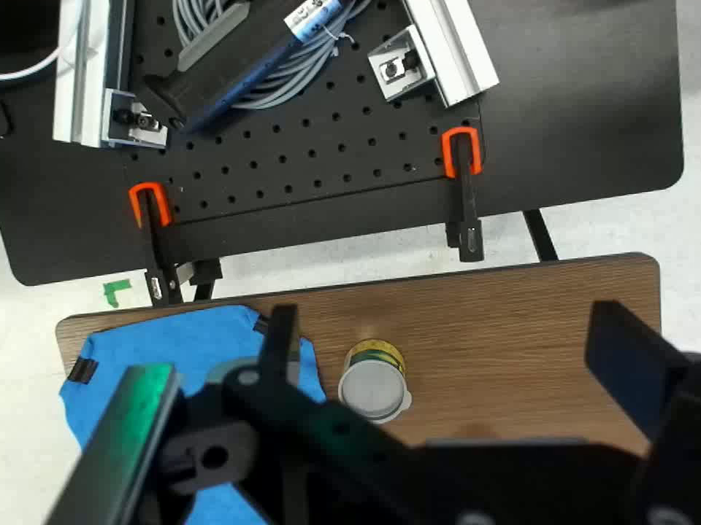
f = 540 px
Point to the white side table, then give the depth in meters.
This image doesn't seem to have a white side table in it.
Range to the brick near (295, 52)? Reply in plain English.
This image doesn't seem to have a brick in it.
Find the real distance, not the image one, between pixel (45, 375) and pixel (208, 74). Reply in plain English.
Around 1.248 m.
Which of pixel (25, 111) or the towel near (179, 339) is the shorter distance from the camera? Reply in plain English.
Pixel (25, 111), by the look of it.
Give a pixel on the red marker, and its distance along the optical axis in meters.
I don't see a red marker.
the depth at the black table near (326, 197)? Reply in plain English.
The camera is 0.459 m from the black table near (326, 197).
